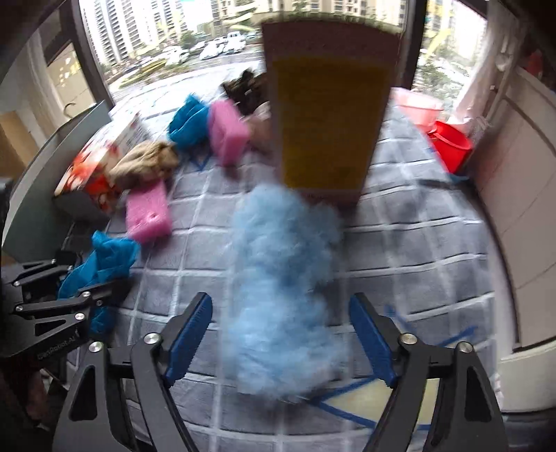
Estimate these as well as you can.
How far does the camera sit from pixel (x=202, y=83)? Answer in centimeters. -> 41.6cm, roughly.
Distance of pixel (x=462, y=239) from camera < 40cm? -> yes
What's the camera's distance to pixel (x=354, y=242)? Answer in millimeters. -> It's 175mm away.
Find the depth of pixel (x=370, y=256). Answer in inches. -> Around 6.6in.
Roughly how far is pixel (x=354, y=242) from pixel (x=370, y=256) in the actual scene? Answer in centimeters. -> Close to 1.9cm.
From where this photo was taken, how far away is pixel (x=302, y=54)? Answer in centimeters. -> Its depth is about 8.1cm.
